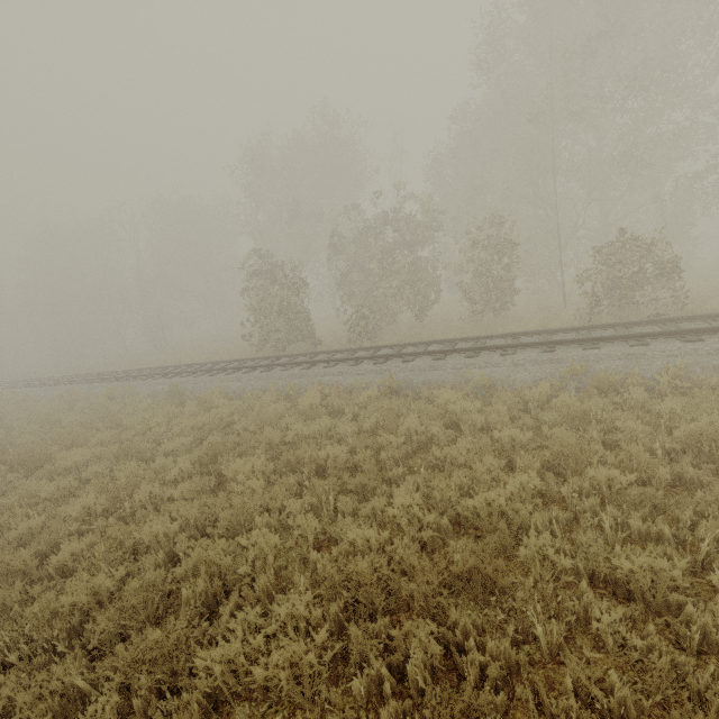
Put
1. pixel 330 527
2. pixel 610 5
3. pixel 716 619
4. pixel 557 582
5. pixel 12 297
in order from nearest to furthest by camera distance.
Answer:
pixel 716 619 < pixel 557 582 < pixel 330 527 < pixel 610 5 < pixel 12 297

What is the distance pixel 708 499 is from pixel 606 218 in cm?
2216

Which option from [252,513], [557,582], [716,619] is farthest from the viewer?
[252,513]

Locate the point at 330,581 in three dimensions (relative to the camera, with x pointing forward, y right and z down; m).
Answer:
(3.90, -0.31, 2.40)

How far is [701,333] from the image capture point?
8.50 metres

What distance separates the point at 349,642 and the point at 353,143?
1291 inches

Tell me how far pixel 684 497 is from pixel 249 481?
6318mm

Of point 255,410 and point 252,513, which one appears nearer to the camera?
point 252,513

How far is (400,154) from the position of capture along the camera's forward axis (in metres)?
28.9

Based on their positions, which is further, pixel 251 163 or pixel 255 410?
pixel 251 163

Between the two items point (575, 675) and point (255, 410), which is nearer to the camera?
point (575, 675)

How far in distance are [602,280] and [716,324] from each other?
158 inches

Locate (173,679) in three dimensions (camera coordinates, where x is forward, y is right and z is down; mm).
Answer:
(3477, -1798, 3091)

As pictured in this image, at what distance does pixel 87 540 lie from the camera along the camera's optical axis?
5.45 meters

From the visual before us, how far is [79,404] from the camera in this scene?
15.6 m

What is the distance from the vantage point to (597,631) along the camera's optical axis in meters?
3.01

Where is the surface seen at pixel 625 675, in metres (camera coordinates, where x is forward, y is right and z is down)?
(2.93, 2.16, 2.58)

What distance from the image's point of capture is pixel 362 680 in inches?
122

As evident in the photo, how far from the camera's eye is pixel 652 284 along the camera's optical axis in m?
12.6

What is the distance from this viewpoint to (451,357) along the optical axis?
1096 centimetres

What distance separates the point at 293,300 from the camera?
18141mm

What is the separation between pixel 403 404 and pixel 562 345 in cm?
484
